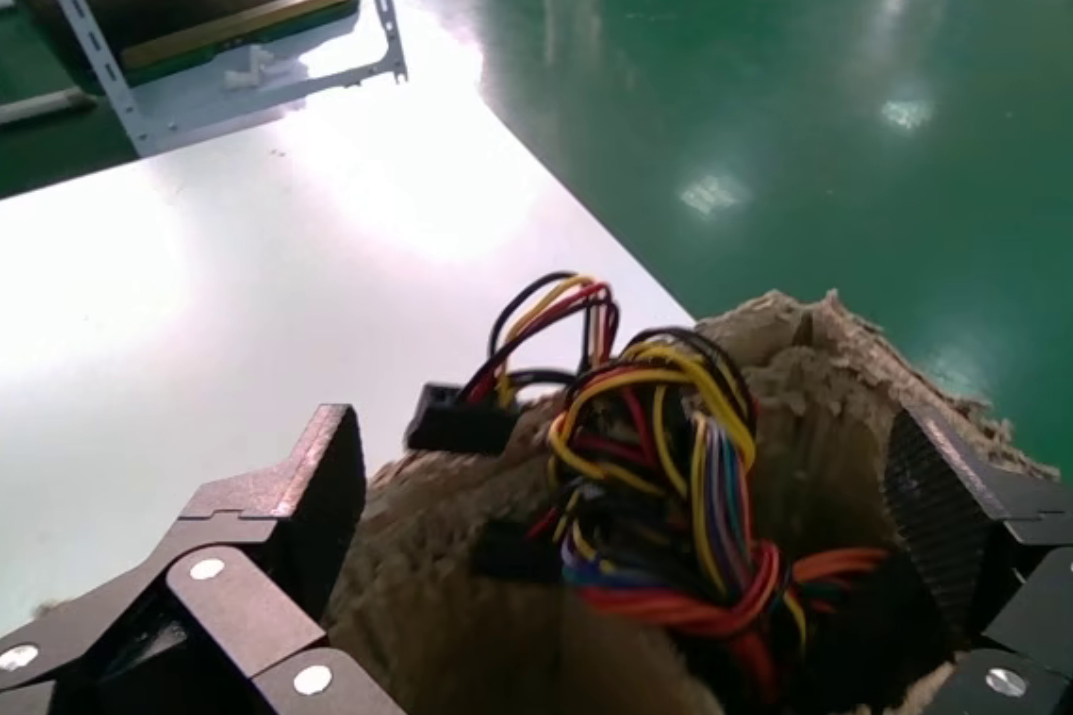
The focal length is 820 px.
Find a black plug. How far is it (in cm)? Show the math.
Pixel: (455, 427)
Endpoints: (415, 415), (515, 425)
Size in the image = √((515 - 415)² + (425 - 415)²) = 100 px
Real size ≈ 2.4 cm
Distance = focal length · real size / size in the image = 820 · 2.4 / 100 = 19.7 cm
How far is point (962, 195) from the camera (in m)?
1.867
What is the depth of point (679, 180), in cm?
195.3
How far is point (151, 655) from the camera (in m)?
0.096
